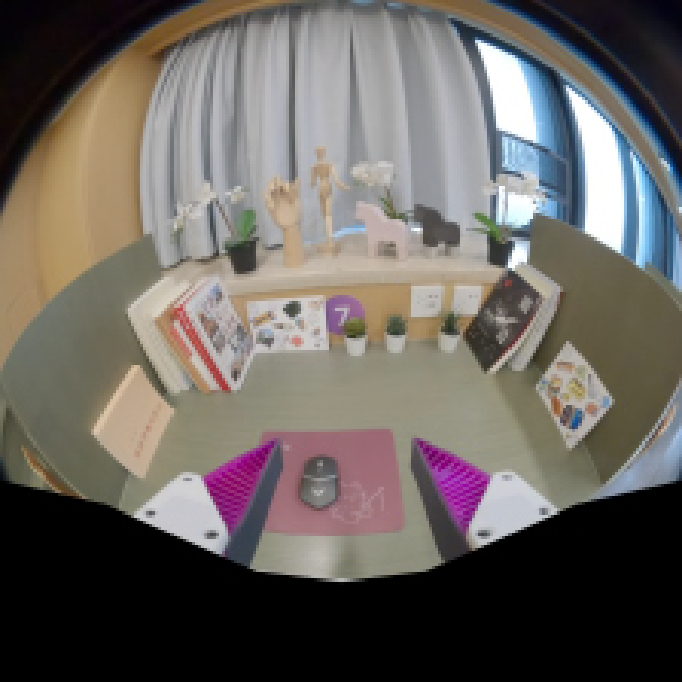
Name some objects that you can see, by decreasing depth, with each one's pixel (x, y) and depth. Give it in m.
1. sticker sheet: [287, 324]; 0.707 m
2. small potted plant: [354, 330]; 0.690 m
3. small potted plant: [449, 333]; 0.689 m
4. small potted plant: [397, 327]; 0.683 m
5. pink horse figurine: [379, 226]; 0.656 m
6. white orchid plant: [245, 229]; 0.656 m
7. wooden mannequin figure: [324, 175]; 0.655 m
8. black horse figurine: [436, 229]; 0.645 m
9. white orchid plant: [366, 175]; 0.636 m
10. book: [494, 333]; 0.610 m
11. wooden hand model: [281, 199]; 0.590 m
12. book: [208, 312]; 0.564 m
13. book: [141, 315]; 0.488 m
14. book: [549, 290]; 0.472 m
15. white orchid plant: [525, 184]; 0.444 m
16. book: [132, 424]; 0.413 m
17. black computer mouse: [321, 473]; 0.398 m
18. pink mouse pad: [369, 500]; 0.379 m

